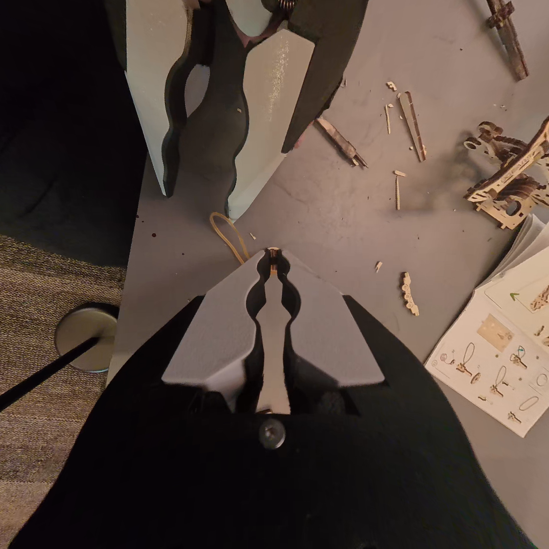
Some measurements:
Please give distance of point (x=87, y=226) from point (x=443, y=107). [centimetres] 31.8 cm
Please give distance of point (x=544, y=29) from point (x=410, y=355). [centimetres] 32.4 cm
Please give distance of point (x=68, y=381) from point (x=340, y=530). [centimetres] 110.2 cm
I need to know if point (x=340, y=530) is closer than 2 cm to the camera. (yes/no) no
